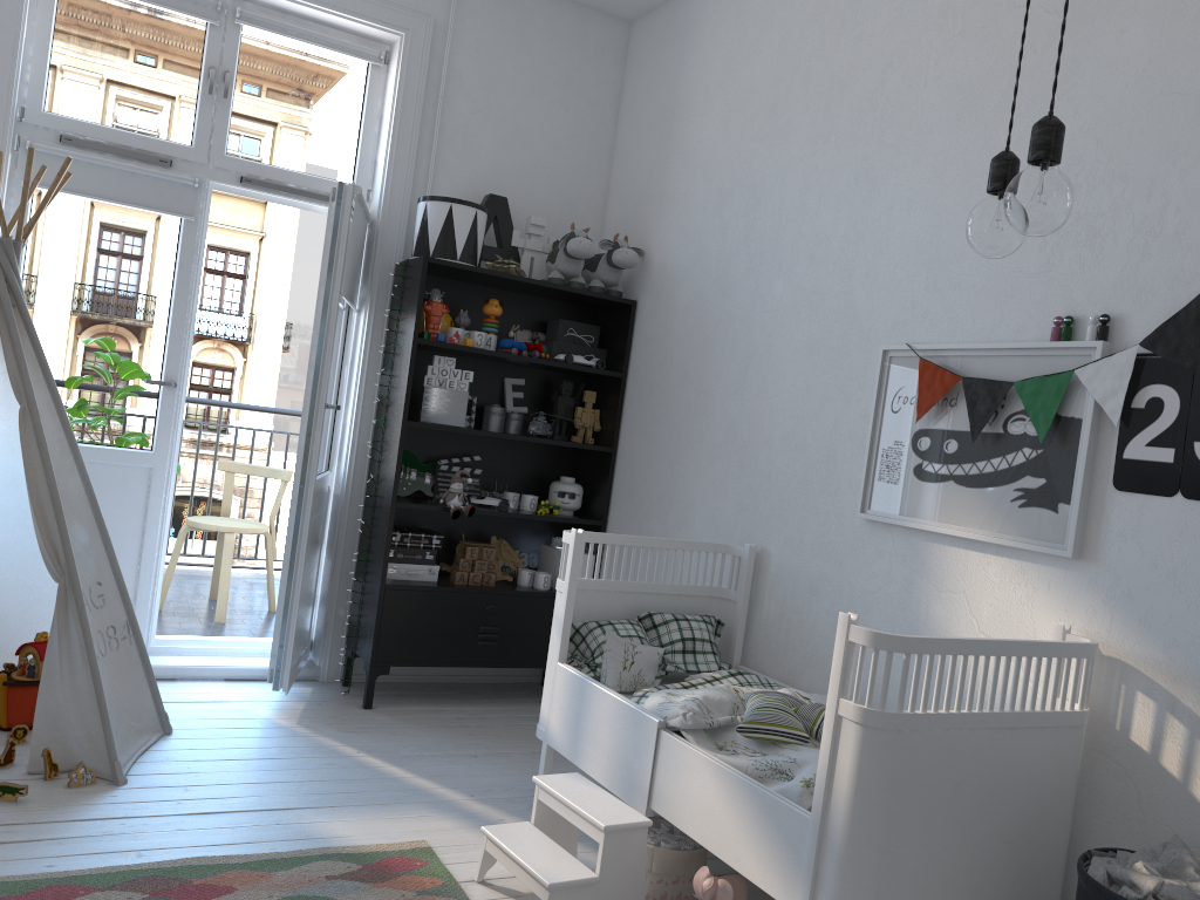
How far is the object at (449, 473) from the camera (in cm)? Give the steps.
Endpoints: (434, 476), (481, 476)
Real size ≈ 18.9 cm
Size in pixels = 481 - 434 = 47 px
Focal length ≈ 1040 px
Depth = focal length * real size / size in pixels = 1040 * 18.9 / 47 = 418.2 cm
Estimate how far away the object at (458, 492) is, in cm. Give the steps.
Endpoints: (457, 471), (469, 516)
Real size ≈ 17.7 cm
Size in pixels = sqrt((469 - 457)^2 + (516 - 471)^2) = 47 px
Depth = focal length * real size / size in pixels = 1040 * 17.7 / 47 = 391.7 cm
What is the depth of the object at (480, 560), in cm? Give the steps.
Endpoints: (456, 547), (522, 568)
Real size ≈ 28.3 cm
Size in pixels = sqrt((522 - 456)^2 + (568 - 547)^2) = 69 px
Depth = focal length * real size / size in pixels = 1040 * 28.3 / 69 = 426.6 cm
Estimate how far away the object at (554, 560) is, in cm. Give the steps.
Endpoints: (538, 561), (587, 532)
Real size ≈ 23.7 cm
Size in pixels = sqrt((587 - 538)^2 + (561 - 532)^2) = 57 px
Depth = focal length * real size / size in pixels = 1040 * 23.7 / 57 = 432.4 cm
